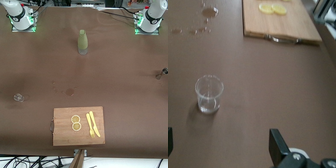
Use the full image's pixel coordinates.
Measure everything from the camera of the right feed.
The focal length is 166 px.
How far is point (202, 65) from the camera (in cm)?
39.3
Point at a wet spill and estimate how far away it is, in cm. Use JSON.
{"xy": [209, 12], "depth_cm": 55.2}
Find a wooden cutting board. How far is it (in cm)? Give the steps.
Pixel: (296, 25)
Endpoints: (242, 11), (311, 20)
Apparent size = √((311 − 242)² + (20 − 11)²) = 70 px
Physical size ≈ 24.4 cm
Distance from the camera = focal length × physical size / apparent size = 166 × 24.4 / 70 = 57.9 cm
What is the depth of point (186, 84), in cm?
35.2
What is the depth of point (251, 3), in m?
0.595
